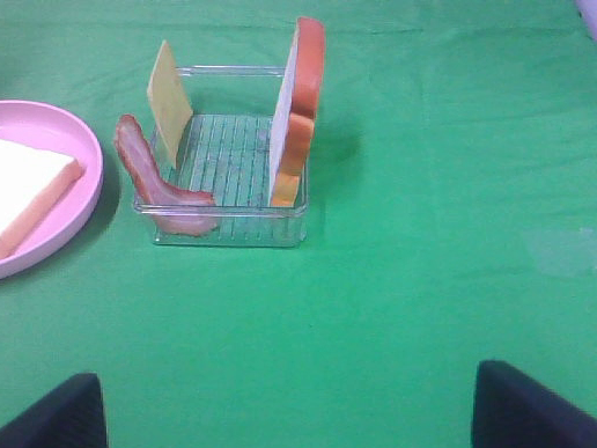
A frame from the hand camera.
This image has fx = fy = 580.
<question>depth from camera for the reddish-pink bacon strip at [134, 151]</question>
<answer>433 mm</answer>
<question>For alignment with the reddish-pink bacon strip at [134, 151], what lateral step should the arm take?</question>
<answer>left by 103 mm</answer>
